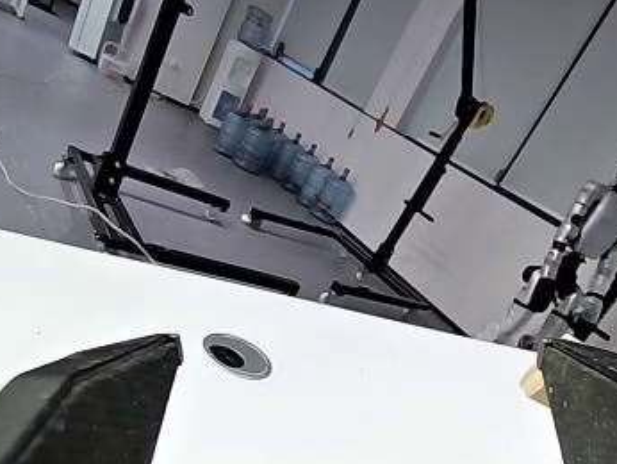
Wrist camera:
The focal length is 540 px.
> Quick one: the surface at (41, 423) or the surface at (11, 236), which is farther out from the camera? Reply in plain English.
The surface at (11, 236) is further.
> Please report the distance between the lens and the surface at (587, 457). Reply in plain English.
Somewhere near 7.3 cm.
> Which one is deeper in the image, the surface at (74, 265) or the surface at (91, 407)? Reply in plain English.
My answer is the surface at (74, 265).
